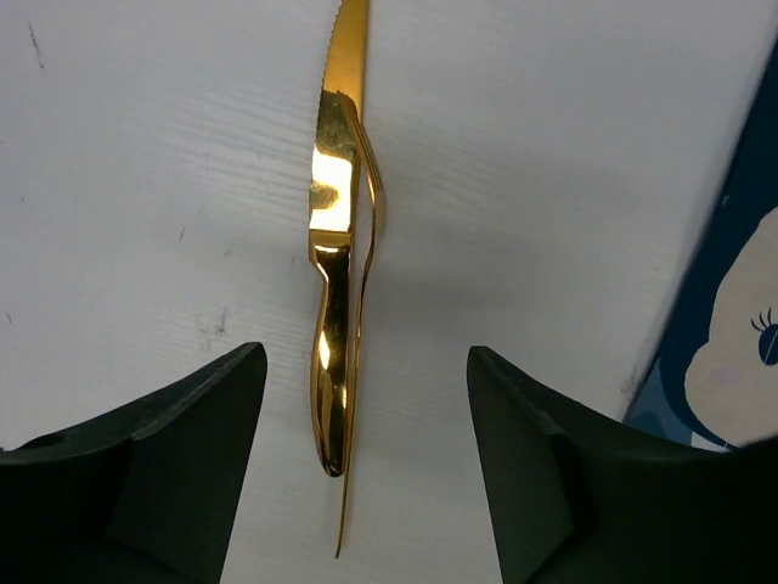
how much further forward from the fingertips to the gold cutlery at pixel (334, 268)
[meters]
0.057 m
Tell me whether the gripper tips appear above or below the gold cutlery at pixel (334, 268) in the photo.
Below
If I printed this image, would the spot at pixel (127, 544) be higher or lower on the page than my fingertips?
Lower
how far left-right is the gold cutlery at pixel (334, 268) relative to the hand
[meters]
Left: 0.016 m
